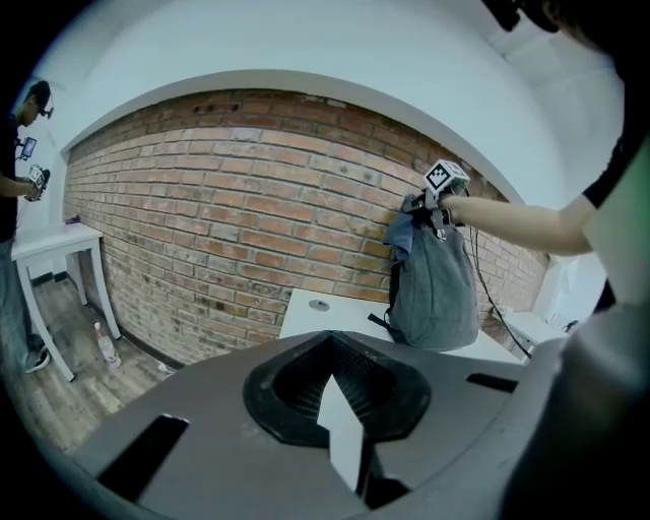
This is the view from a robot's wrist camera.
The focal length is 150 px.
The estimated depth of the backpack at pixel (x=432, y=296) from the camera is 12.2 inches.
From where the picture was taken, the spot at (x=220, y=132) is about 15.4 inches away.
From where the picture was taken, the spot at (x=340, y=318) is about 16.8 inches away.
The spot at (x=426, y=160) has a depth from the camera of 18.8 inches.
